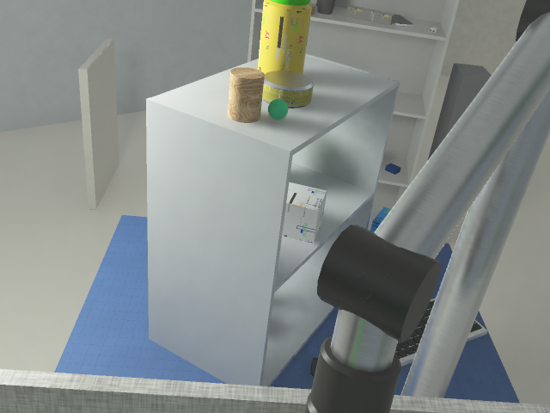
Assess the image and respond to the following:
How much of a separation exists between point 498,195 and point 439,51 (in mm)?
1744

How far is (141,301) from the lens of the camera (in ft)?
4.043

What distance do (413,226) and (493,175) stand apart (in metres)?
0.243

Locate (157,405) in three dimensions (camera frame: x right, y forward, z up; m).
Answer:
(-0.122, 0.606, -0.208)

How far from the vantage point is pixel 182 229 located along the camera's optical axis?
3.151 feet

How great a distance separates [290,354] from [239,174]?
1.473 feet

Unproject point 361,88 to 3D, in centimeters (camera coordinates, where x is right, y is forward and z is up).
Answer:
(15.6, 103.9, 21.3)

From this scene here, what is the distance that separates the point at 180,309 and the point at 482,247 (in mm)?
571

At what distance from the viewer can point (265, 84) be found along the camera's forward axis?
914 millimetres

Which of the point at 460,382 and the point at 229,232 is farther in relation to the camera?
the point at 460,382

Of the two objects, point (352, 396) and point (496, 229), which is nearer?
point (352, 396)

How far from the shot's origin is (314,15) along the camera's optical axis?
2.230m

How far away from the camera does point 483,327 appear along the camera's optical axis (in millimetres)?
1251

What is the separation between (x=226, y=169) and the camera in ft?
2.808

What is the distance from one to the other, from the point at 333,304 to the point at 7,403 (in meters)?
0.369

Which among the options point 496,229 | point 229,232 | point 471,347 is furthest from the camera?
point 471,347

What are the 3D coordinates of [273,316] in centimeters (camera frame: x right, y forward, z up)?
(-0.3, 122.1, -23.1)

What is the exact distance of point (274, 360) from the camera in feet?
3.657

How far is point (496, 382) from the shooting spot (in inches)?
44.69

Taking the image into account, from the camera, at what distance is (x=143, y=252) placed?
4.523 feet

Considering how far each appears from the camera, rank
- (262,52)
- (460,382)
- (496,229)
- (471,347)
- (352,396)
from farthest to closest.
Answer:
1. (471,347)
2. (460,382)
3. (262,52)
4. (496,229)
5. (352,396)

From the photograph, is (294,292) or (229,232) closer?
(229,232)

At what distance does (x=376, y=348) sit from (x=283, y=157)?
1.235 feet
